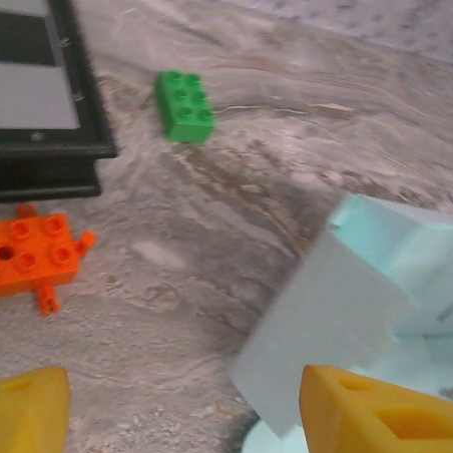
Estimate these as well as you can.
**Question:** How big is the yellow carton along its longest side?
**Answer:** not in frame

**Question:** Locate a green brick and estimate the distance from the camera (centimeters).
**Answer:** 185,105, 27.2 cm

